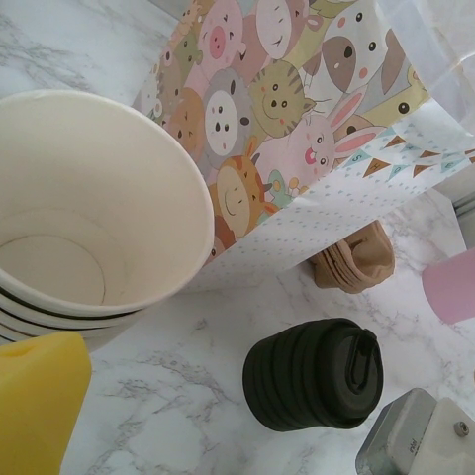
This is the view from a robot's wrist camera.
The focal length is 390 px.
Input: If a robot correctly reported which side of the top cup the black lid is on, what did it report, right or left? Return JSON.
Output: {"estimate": "right"}
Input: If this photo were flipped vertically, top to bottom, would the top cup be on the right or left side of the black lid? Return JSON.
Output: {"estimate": "left"}
